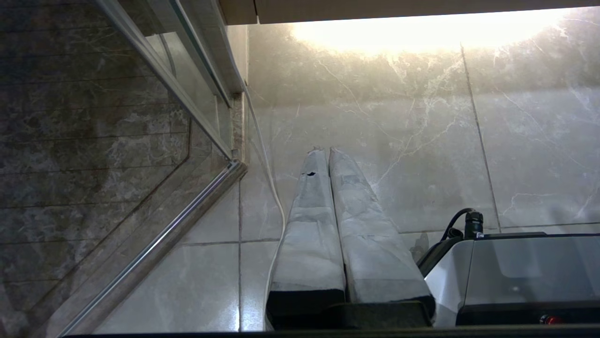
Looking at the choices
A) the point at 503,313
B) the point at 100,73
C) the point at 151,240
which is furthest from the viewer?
the point at 100,73

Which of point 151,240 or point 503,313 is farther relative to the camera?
point 151,240

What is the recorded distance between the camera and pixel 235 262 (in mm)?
662

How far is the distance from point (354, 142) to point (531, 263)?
418 mm

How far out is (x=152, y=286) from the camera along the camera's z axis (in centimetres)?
64.9

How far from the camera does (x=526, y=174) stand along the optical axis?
0.708 m

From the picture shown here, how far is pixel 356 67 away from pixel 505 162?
0.431 m

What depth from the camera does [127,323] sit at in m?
0.631

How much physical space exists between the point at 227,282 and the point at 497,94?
799 mm

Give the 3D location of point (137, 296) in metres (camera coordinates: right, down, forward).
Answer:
(-0.347, 0.260, 0.644)

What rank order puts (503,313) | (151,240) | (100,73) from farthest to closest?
(100,73), (151,240), (503,313)

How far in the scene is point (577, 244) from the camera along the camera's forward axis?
0.434 meters

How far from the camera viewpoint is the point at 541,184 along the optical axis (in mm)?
702

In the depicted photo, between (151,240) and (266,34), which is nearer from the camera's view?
(151,240)

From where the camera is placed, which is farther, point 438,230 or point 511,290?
point 438,230

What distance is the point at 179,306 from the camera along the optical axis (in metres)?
0.639

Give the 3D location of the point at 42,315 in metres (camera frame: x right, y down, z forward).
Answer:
(-0.538, 0.293, 0.633)

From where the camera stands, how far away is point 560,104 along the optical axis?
751 millimetres

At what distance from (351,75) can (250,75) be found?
0.862 ft

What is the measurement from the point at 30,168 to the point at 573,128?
1.304m

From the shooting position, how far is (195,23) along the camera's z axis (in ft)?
1.577

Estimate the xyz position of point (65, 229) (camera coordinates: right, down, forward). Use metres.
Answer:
(-0.516, 0.120, 0.664)

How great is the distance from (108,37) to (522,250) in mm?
995
